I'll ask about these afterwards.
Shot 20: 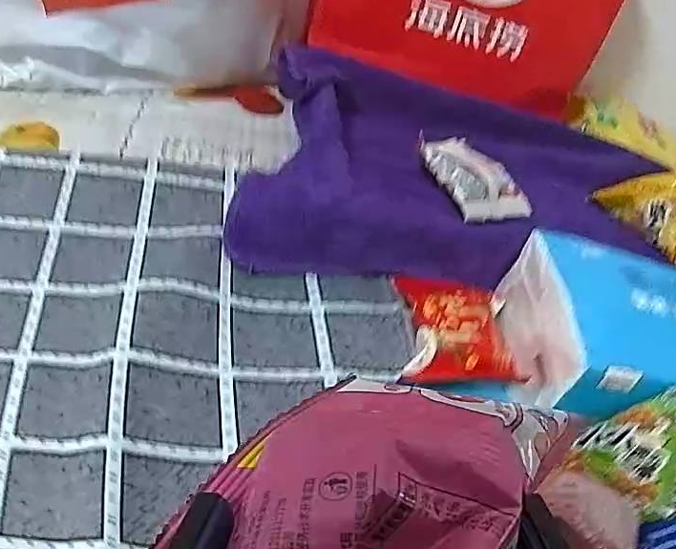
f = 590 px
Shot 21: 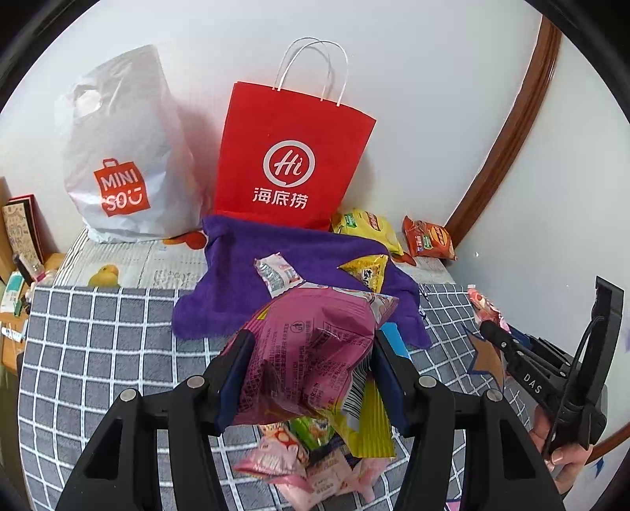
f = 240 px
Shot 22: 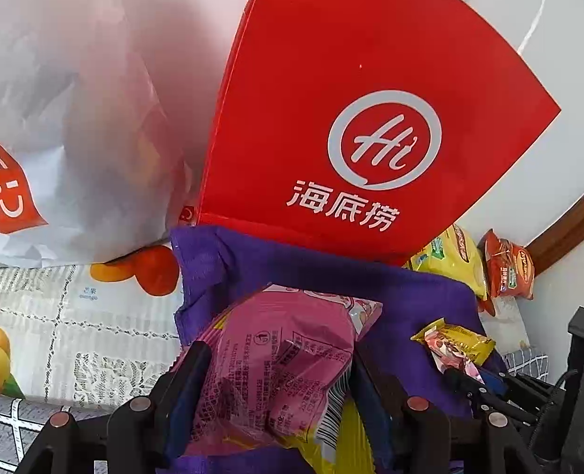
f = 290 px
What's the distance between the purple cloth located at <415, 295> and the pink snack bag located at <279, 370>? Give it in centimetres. 25.6 centimetres
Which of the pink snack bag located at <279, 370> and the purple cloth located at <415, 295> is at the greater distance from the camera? the purple cloth
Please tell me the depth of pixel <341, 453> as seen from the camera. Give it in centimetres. 8.1 centimetres
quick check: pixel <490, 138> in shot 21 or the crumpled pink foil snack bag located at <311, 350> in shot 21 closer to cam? the crumpled pink foil snack bag located at <311, 350> in shot 21
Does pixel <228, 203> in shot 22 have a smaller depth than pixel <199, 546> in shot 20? no
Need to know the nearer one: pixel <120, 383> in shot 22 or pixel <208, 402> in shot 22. pixel <208, 402> in shot 22
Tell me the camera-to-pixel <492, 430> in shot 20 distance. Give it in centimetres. 10.7 centimetres
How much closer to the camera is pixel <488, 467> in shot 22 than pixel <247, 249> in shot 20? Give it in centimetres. 23.2 centimetres
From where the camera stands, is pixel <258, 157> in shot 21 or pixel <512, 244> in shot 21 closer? pixel <258, 157> in shot 21
